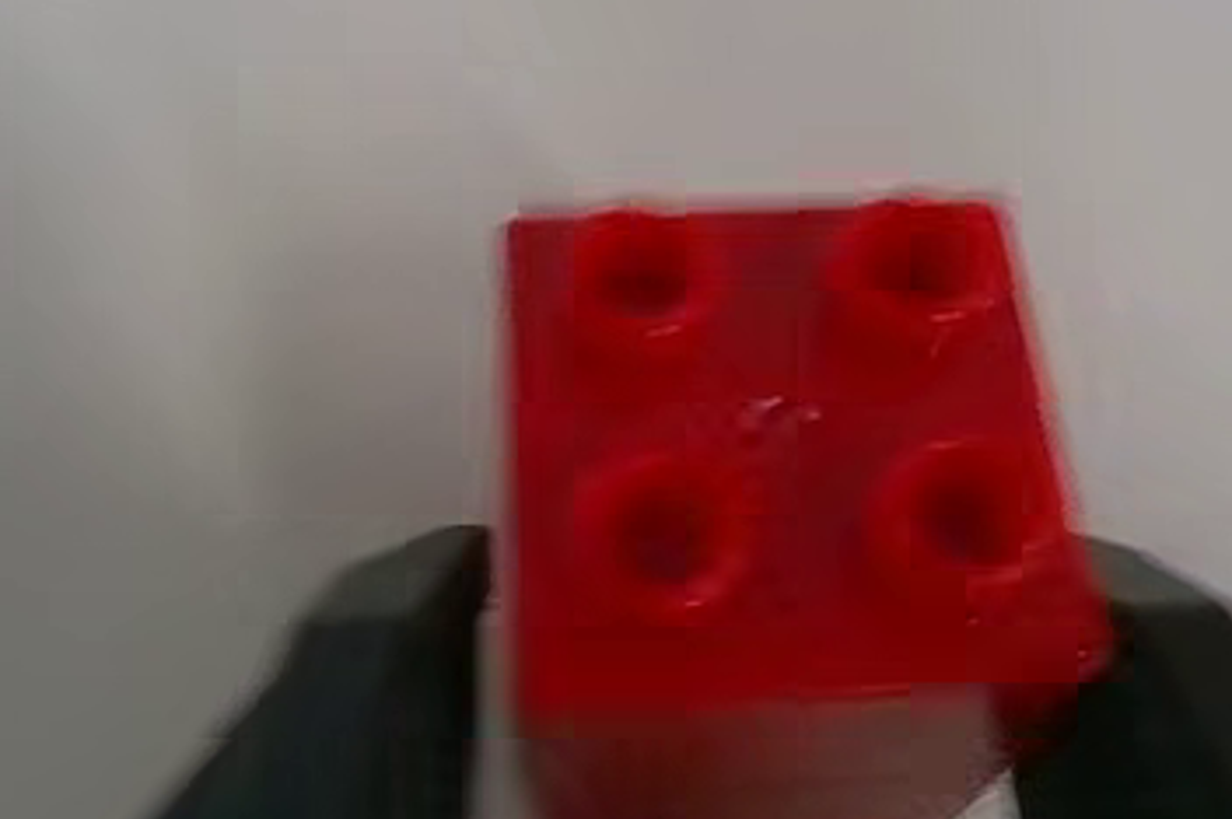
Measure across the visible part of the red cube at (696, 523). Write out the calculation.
Physical span ≈ 3.2 cm
Edge pixels: (497, 540), (1066, 494)
Apparent span = √((1066 − 497)² + (540 − 494)²) = 571 px
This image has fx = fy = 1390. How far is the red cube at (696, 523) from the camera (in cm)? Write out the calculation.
Depth = focal length × physical span ÷ apparent span = 1390 × 3.2 ÷ 571 = 7.8 cm
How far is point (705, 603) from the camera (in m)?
0.075
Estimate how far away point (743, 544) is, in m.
0.076
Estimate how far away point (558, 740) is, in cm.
7.8
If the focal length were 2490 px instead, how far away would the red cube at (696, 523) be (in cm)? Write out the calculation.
Depth = focal length × physical span ÷ apparent span = 2490 × 3.2 ÷ 571 = 14.0 cm
